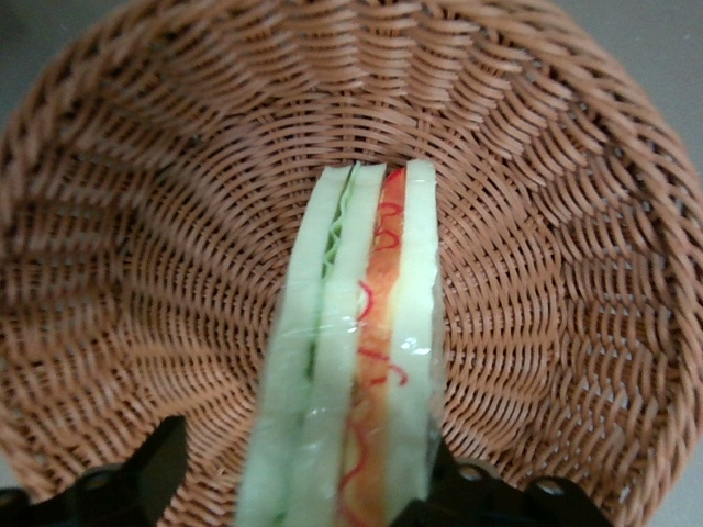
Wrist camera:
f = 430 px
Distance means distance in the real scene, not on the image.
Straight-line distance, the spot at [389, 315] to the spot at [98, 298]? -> 145 mm.
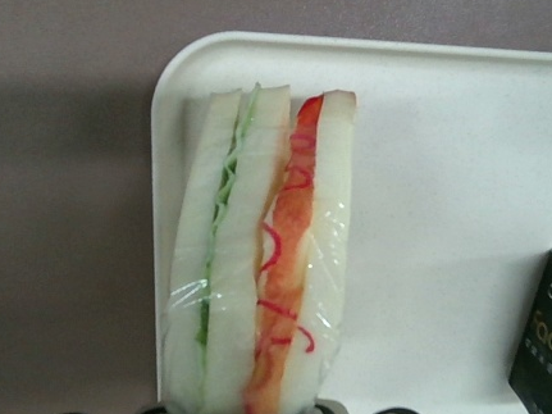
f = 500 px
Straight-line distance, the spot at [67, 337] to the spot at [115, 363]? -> 25 mm.
